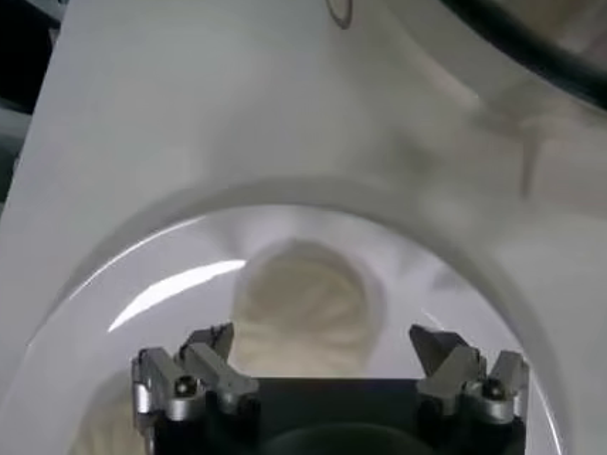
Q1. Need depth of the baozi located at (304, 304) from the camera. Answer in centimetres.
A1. 27 centimeters

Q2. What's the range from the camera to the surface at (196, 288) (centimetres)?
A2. 27 centimeters

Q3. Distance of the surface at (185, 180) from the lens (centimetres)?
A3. 29 centimeters

